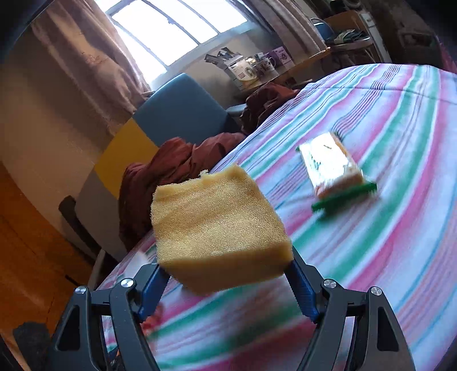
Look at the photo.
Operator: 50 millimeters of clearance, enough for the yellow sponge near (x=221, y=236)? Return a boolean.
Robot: False
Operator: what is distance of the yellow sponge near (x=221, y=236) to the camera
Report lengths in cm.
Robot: Maybe 8.9 centimeters.
